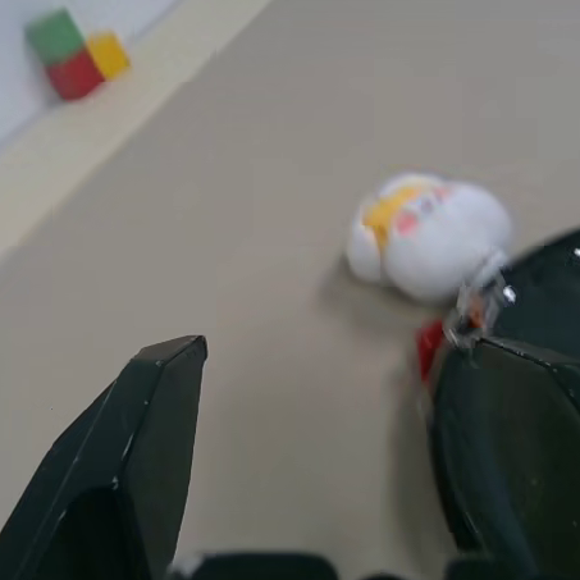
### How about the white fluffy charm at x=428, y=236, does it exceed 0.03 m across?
Yes.

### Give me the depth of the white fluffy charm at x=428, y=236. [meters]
0.198 m.

